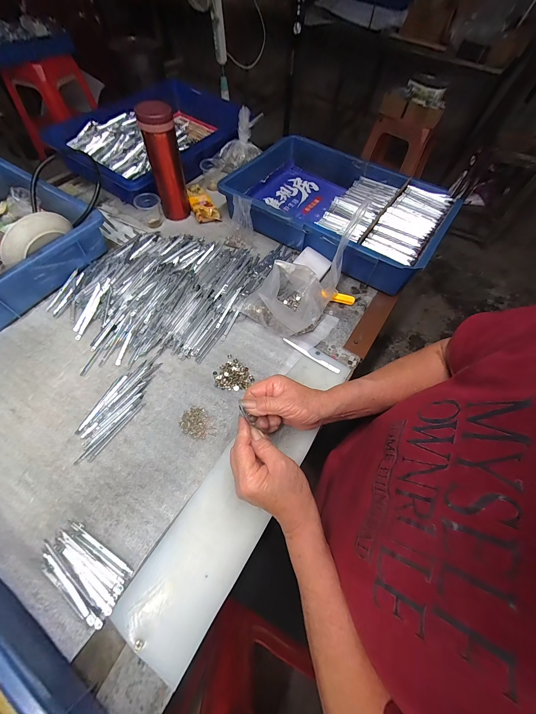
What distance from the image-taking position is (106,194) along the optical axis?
1.928ft

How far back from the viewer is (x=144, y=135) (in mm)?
449

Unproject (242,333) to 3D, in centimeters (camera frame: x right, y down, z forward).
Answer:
(-4.3, -4.0, 45.1)

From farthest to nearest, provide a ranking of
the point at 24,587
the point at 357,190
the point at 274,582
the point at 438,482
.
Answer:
the point at 357,190
the point at 274,582
the point at 24,587
the point at 438,482

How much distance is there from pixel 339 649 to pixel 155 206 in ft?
2.332

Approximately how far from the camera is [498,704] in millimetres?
128

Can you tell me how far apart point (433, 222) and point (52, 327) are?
2.270 ft

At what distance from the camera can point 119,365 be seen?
16.31 inches

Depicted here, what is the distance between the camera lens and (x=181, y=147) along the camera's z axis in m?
0.608

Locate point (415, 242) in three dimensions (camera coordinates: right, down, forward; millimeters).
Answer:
(264, -205, 477)

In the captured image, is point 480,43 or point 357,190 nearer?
point 357,190

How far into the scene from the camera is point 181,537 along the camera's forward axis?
308mm

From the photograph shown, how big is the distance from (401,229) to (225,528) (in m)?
0.558

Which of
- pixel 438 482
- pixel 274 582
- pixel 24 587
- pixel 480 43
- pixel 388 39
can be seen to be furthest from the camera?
pixel 388 39

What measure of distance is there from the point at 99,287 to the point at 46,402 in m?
0.201

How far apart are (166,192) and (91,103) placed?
4.978 feet

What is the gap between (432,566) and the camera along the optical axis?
7.04 inches

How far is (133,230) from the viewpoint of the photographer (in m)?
0.557

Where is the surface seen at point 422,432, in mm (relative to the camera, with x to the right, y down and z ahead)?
(138, 67, 238)

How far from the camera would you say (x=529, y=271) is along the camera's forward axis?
1.283m

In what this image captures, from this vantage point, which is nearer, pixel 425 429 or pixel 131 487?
pixel 425 429

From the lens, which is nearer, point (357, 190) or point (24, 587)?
point (24, 587)

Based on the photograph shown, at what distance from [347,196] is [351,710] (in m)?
0.722
